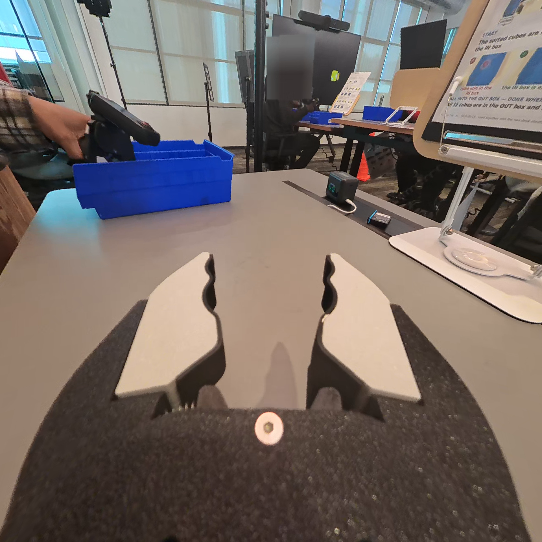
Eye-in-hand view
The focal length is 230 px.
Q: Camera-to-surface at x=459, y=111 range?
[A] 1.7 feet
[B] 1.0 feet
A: B
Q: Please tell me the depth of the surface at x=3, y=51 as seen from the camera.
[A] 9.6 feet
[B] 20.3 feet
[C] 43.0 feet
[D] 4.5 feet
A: A
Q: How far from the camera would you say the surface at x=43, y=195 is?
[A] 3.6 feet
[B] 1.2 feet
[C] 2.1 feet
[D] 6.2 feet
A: D
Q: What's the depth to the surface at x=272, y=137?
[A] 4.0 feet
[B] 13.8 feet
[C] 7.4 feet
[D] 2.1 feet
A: C
